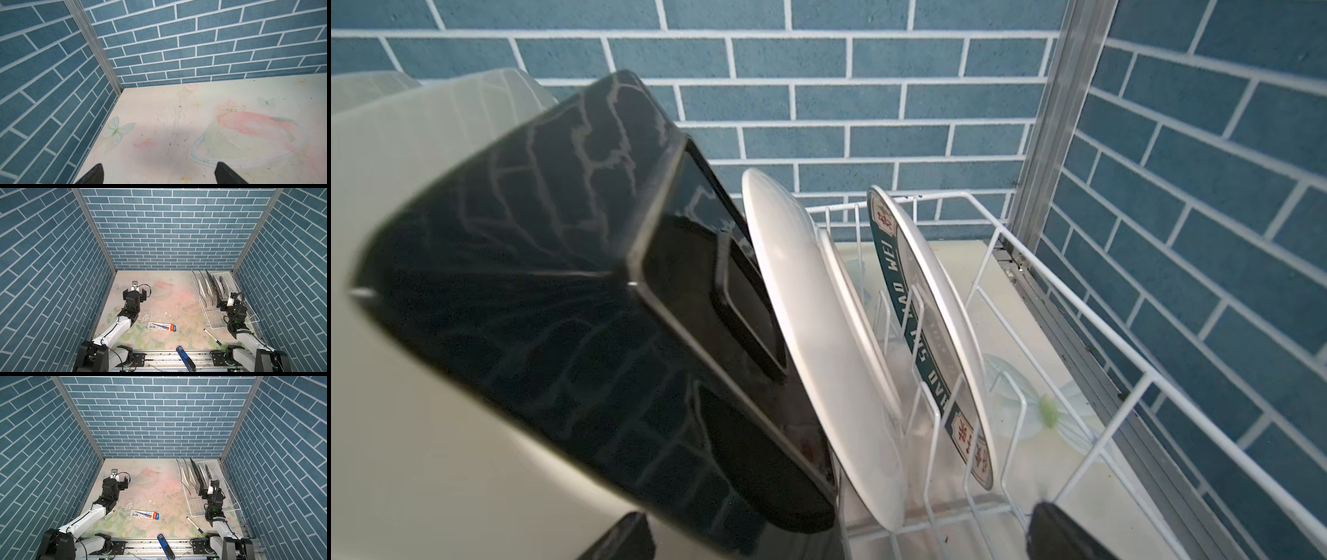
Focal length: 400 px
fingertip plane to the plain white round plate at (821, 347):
0.066 metres.
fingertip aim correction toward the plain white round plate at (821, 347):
Left: 0.002 metres / up: 0.005 metres.
